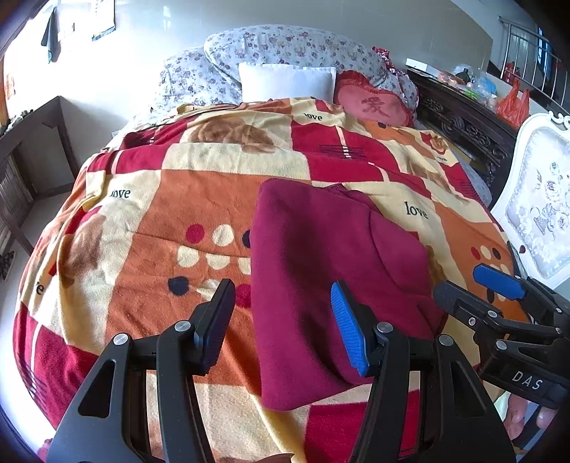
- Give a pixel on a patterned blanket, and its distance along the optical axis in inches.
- (143,221), 11 inches
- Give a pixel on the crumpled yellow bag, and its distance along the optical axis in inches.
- Crumpled yellow bag not visible.
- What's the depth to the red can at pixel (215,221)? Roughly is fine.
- Red can not found.
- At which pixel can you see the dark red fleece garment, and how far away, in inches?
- (321,271), 8 inches
